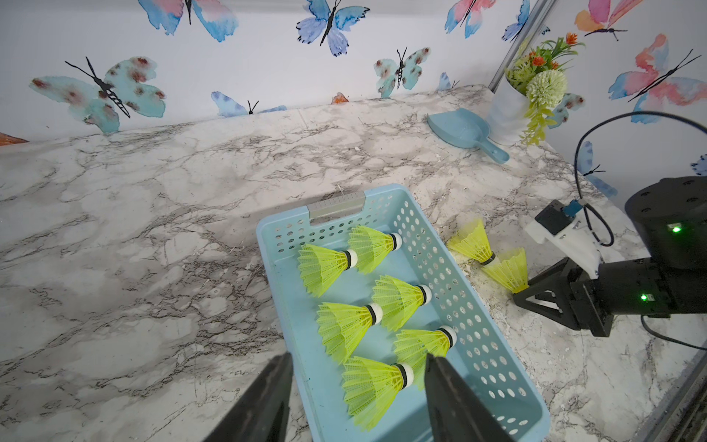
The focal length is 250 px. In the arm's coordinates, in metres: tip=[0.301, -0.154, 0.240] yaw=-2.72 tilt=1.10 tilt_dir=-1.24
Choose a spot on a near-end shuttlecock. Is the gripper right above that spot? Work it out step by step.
Near-end shuttlecock: at (344, 321)
Where the gripper would land: (321, 399)
Error right in the picture ≈ 0.017 m
Error up in the picture ≈ 0.067 m
Picture right, in the arm's axes = (cos(yaw), sin(yaw)) = (cos(-2.72), sin(-2.72)) = (-0.912, -0.409)
Picture up, in the arm's axes = (-sin(yaw), cos(yaw)) = (0.409, -0.912)
Move = error right * picture right + error up * picture up = 0.017 * (-0.912, -0.409) + 0.067 * (0.409, -0.912) = (0.012, -0.068) m
Goal = tip + move = (0.301, -0.154) + (0.012, -0.068) = (0.313, -0.222) m
Distance to move = sqrt(0.012^2 + (-0.068)^2) = 0.069 m
Lined up (within 0.02 m)? 0.069 >= 0.02, so no
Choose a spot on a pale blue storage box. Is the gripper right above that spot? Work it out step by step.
Pale blue storage box: at (384, 207)
Where the gripper would land: (321, 399)
Error right in the picture ≈ 0.070 m
Error up in the picture ≈ 0.219 m
Picture right, in the arm's axes = (cos(yaw), sin(yaw)) = (cos(-2.72), sin(-2.72)) = (-0.912, -0.409)
Picture up, in the arm's axes = (-sin(yaw), cos(yaw)) = (0.409, -0.912)
Move = error right * picture right + error up * picture up = 0.070 * (-0.912, -0.409) + 0.219 * (0.409, -0.912) = (0.026, -0.228) m
Goal = tip + move = (0.301, -0.154) + (0.026, -0.228) = (0.327, -0.382) m
Distance to move = sqrt(0.026^2 + (-0.228)^2) = 0.229 m
Lined up (within 0.02 m)? 0.229 >= 0.02, so no
